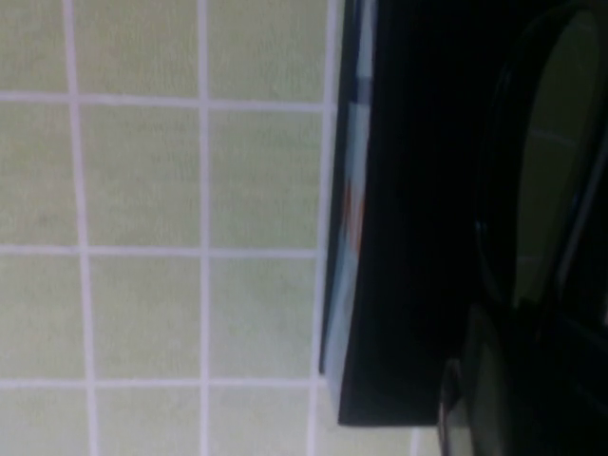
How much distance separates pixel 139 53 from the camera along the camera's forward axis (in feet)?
0.590

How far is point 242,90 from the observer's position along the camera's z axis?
0.605 feet

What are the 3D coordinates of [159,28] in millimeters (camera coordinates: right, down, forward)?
(-44, -65, 178)

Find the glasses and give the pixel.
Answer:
[561, 142]

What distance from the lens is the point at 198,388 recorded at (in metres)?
0.211

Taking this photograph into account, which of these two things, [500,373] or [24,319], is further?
[24,319]

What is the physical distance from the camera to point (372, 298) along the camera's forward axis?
166mm

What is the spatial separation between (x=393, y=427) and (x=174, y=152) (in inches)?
4.36

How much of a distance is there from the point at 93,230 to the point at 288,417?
0.098 meters

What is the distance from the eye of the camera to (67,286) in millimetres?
197

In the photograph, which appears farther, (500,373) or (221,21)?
(221,21)

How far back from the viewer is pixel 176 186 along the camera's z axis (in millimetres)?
191

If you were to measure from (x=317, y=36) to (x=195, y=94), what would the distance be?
4.3 cm

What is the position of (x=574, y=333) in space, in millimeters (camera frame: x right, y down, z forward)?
(45, 16, 97)

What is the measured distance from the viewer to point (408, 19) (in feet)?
0.483

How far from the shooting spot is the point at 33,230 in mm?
191

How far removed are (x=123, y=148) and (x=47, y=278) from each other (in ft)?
0.171

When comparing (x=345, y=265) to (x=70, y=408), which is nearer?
(x=345, y=265)
